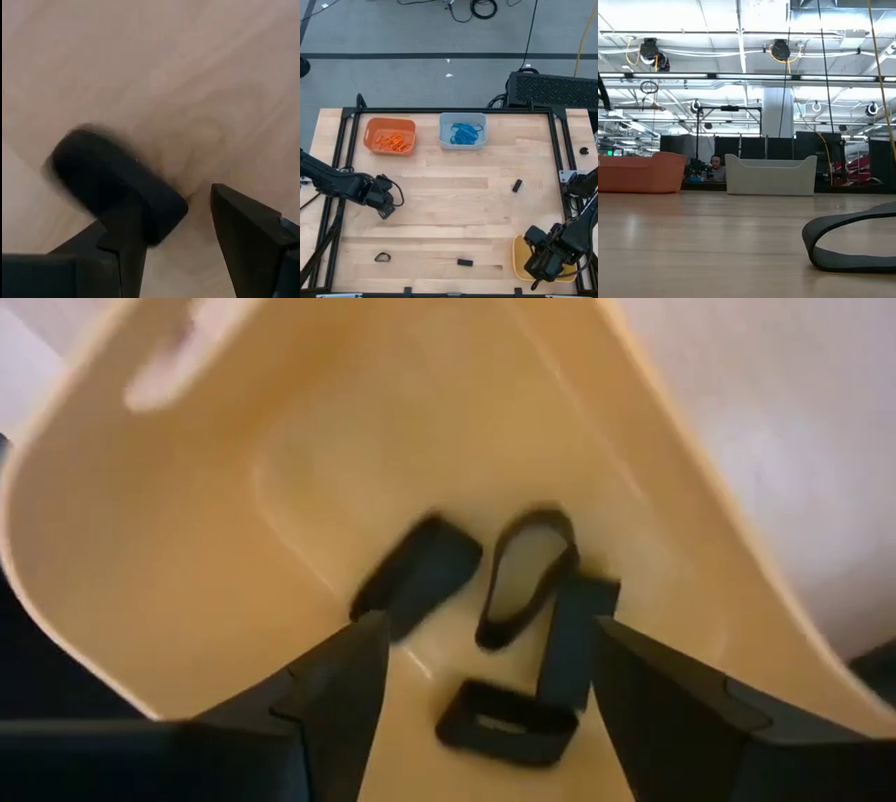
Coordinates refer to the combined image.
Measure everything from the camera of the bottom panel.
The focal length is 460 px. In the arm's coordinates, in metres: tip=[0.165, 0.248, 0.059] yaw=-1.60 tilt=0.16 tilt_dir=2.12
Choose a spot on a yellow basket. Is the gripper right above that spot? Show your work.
Yellow basket: at (140, 578)
Where the gripper would land: (503, 530)
Error right in the picture: about -0.097 m
Error up in the picture: about 0.004 m
Picture right, in the arm's axes = (cos(yaw), sin(yaw)) = (cos(-1.60), sin(-1.60)) = (-0.029, -1.000)
Picture up, in the arm's axes = (-sin(yaw), cos(yaw)) = (1.000, -0.029)
Move = error right * picture right + error up * picture up = -0.097 * (-0.029, -1.000) + 0.004 * (1.000, -0.029) = (0.007, 0.097) m
Goal = tip + move = (0.165, 0.248) + (0.007, 0.097) = (0.172, 0.345) m
Distance to move = sqrt(0.007^2 + 0.097^2) = 0.097 m
Lined up (within 0.02 m)? 0.097 >= 0.02, so no
